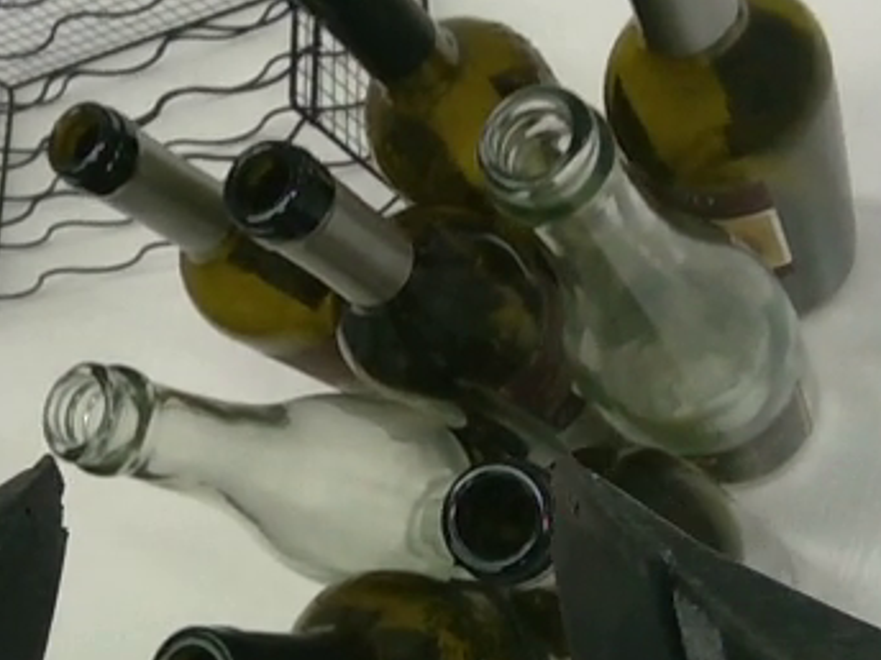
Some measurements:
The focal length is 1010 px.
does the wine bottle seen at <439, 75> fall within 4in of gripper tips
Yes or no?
no
